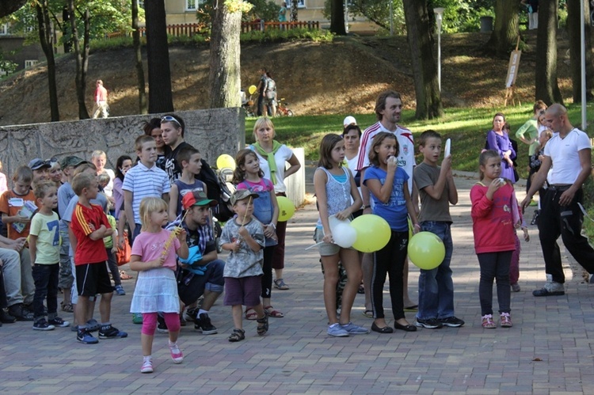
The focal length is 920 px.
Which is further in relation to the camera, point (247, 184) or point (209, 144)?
point (209, 144)

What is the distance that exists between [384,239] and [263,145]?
8.50ft

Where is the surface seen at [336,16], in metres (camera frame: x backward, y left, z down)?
(-46.50, -1.99, -9.20)

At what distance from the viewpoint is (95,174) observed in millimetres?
9578

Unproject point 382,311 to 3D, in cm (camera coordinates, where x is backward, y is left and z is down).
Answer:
(-834, -78, 104)

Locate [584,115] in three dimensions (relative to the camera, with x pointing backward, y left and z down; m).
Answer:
(-20.44, -6.42, -1.82)

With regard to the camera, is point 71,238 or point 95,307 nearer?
point 71,238

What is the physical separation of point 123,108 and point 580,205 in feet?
114

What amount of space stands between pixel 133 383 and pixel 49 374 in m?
0.84

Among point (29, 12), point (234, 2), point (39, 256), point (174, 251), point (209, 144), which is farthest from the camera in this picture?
point (29, 12)

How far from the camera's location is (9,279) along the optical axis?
962 centimetres

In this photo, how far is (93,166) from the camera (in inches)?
393

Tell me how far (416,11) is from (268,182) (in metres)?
22.1

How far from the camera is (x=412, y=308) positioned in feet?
30.9

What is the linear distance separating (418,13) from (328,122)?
207 inches

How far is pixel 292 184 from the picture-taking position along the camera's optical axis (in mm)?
18297

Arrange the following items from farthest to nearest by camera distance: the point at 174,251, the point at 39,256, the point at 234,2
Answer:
the point at 234,2 → the point at 39,256 → the point at 174,251

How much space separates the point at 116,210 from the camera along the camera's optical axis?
36.5 feet

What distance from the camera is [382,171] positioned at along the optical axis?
27.2 feet

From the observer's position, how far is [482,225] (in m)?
8.48

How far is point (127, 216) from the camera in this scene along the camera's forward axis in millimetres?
9375

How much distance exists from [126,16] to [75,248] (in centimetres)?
3517

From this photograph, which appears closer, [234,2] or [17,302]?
[17,302]
